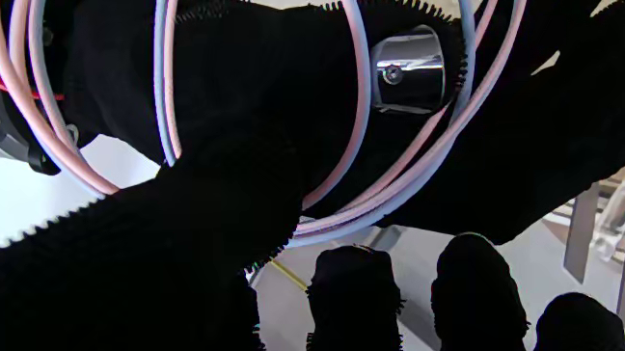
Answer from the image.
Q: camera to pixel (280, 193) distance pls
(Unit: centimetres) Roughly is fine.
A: 9cm
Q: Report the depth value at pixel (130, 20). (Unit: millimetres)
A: 157mm
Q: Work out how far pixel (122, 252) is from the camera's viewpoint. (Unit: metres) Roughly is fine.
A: 0.06m
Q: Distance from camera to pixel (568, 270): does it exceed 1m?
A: no
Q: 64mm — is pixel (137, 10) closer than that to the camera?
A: no
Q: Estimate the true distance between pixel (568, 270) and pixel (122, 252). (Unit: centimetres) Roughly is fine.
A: 58cm
